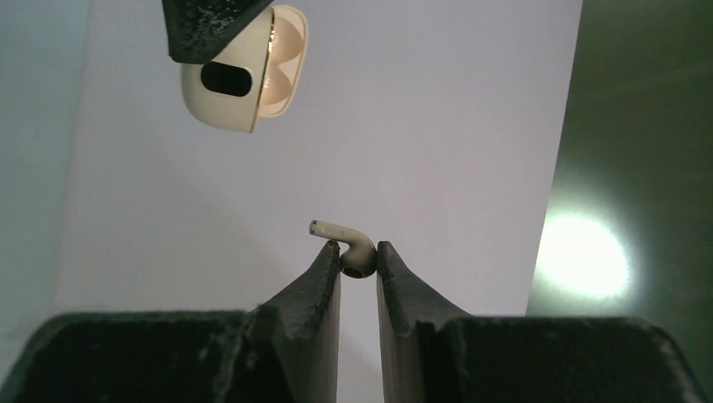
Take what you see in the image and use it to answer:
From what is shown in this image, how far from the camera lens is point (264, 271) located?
0.68 m

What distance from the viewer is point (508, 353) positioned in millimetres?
32

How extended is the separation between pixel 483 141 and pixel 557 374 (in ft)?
2.53

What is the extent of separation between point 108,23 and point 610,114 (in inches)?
56.55

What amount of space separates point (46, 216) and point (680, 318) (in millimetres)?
1911

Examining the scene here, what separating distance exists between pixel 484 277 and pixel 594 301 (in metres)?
0.81

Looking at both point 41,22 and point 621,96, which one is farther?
point 621,96

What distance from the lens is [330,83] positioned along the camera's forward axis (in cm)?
67.7

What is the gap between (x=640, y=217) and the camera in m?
1.27

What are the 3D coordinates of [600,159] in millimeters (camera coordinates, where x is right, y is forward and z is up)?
(841, 1251, 150)

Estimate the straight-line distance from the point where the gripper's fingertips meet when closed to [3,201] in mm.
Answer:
545

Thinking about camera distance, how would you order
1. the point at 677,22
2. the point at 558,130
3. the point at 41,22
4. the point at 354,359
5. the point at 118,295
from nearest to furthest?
1. the point at 41,22
2. the point at 118,295
3. the point at 354,359
4. the point at 558,130
5. the point at 677,22

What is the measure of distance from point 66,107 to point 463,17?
0.72 meters

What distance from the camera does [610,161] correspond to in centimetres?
125.1

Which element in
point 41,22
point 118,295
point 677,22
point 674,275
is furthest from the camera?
point 674,275

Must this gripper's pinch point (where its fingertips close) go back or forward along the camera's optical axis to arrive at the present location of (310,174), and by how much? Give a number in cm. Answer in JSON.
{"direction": "forward", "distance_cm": 53.8}

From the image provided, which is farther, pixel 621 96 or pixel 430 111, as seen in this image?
pixel 621 96

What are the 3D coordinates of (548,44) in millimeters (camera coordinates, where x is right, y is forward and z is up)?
(404, 767, 338)

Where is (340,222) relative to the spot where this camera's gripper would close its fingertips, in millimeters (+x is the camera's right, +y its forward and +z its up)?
(-37, 554, -21)

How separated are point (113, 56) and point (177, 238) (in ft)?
1.07

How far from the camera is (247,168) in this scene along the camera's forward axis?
26.14 inches

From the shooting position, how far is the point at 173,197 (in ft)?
2.10

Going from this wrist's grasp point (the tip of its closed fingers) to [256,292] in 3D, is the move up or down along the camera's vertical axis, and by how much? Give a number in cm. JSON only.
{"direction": "down", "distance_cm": 15.4}

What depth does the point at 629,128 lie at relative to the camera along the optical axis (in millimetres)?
1237

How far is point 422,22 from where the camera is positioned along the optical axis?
27.70 inches

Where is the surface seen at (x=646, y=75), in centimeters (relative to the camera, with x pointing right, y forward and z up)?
(96.6, 120.6, 42.6)

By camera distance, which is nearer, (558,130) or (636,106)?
(558,130)
